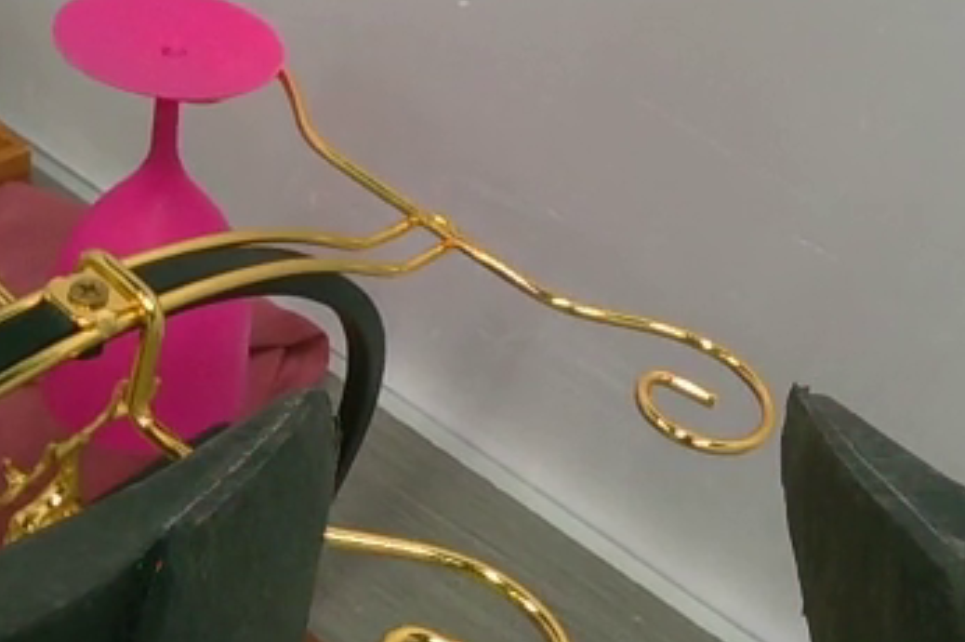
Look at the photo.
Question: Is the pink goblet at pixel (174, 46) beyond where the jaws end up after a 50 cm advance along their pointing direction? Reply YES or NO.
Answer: NO

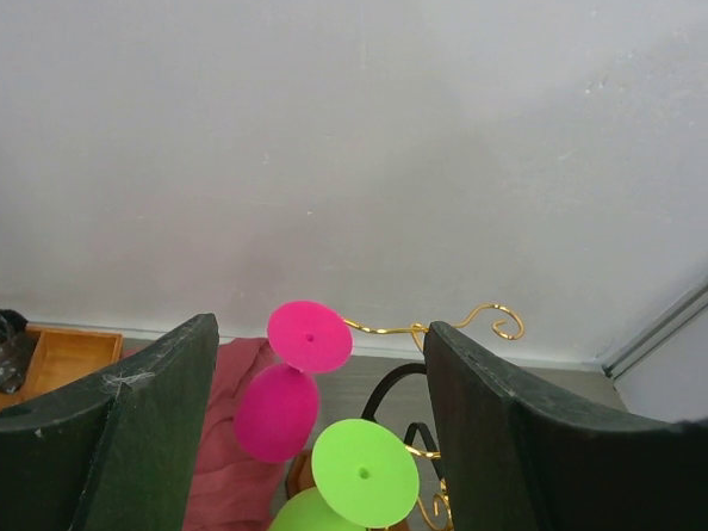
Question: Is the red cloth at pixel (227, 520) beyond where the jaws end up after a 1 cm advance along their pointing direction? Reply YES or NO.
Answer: YES

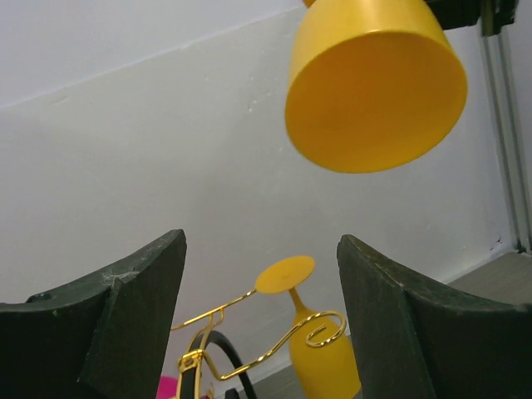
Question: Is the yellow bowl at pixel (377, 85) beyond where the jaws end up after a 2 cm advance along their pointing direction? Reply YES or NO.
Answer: YES

